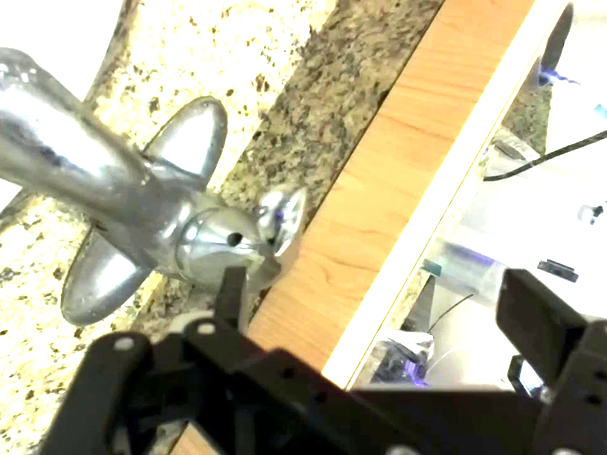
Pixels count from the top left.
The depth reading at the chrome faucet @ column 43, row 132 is 14 centimeters.
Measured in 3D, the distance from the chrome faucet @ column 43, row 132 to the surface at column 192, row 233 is 9 centimeters.
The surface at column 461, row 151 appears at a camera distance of 28 centimeters.
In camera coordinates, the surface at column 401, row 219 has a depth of 26 centimeters.
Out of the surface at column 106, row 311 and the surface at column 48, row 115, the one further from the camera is the surface at column 106, row 311.
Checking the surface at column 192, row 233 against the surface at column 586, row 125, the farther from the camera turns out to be the surface at column 586, row 125.
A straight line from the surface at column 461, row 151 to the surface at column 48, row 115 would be 22 centimeters long.
